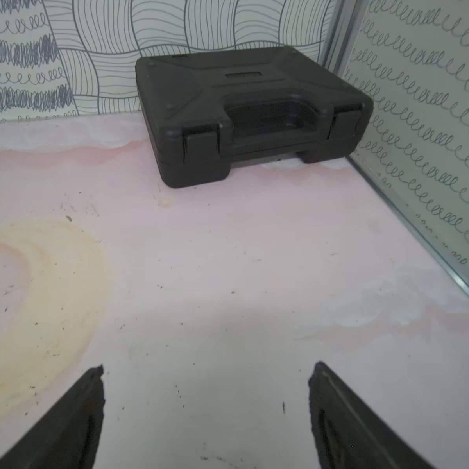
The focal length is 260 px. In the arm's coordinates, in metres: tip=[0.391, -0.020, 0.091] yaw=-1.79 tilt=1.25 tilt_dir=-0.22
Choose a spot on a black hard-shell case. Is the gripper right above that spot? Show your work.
Black hard-shell case: pixel (249, 114)
Going straight down, the gripper lands at: (201, 427)
Error right in the image ≈ 0.047 m
Error up in the image ≈ 0.258 m
Image right, in the arm's axes = (cos(yaw), sin(yaw)) = (cos(-1.79), sin(-1.79)) = (-0.217, -0.976)
Image up, in the arm's axes = (-sin(yaw), cos(yaw)) = (0.976, -0.217)
Move = error right * image right + error up * image up = 0.047 * (-0.217, -0.976) + 0.258 * (0.976, -0.217) = (0.242, -0.102) m
New position = tip + move = (0.391, -0.020) + (0.242, -0.102) = (0.633, -0.122) m
Distance to move = sqrt(0.242^2 + (-0.102)^2) = 0.263 m
Lined up (within 0.02 m)? 0.263 >= 0.02, so no
